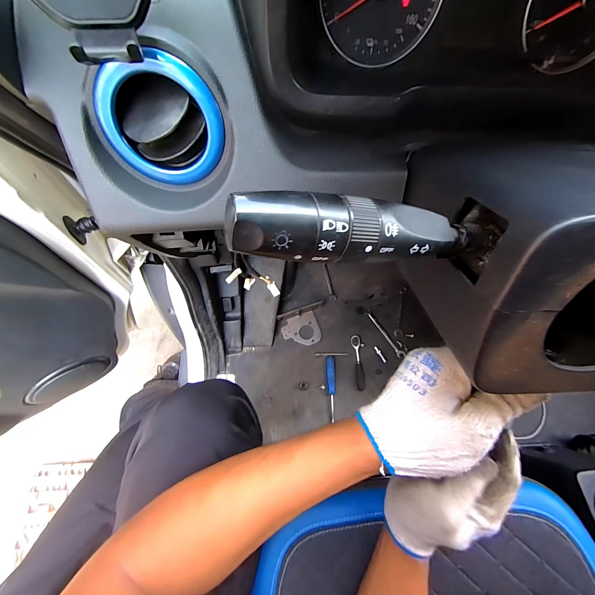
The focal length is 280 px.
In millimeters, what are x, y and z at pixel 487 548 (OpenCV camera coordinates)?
(253, 334, 389)

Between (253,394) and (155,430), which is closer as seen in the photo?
(155,430)

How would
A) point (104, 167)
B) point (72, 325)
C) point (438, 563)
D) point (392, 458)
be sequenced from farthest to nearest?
point (72, 325)
point (438, 563)
point (392, 458)
point (104, 167)

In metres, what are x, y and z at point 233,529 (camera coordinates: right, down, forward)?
(-0.053, 0.193, 0.242)

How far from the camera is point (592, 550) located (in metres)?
0.390

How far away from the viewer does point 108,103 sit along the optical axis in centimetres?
17.5

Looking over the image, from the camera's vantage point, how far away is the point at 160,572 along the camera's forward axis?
0.759 feet

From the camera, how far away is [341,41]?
0.233 m

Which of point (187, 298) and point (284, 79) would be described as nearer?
point (284, 79)

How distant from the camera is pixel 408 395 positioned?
23.4cm

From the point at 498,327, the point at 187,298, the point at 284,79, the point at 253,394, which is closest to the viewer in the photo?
the point at 498,327

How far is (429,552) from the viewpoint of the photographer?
31.6 cm

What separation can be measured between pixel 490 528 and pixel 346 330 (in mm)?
583

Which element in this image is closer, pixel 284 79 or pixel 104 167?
pixel 284 79

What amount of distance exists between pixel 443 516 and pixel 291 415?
1.697 feet

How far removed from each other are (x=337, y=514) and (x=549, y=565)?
0.287 m

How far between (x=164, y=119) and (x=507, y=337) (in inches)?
9.34

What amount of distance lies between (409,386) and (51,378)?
647 mm

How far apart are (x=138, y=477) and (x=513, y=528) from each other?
493 mm

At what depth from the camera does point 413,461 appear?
0.741 ft

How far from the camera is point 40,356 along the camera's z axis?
1.613 feet

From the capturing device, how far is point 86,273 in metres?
0.450

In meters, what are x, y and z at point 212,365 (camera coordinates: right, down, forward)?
(-0.230, 0.181, 0.765)
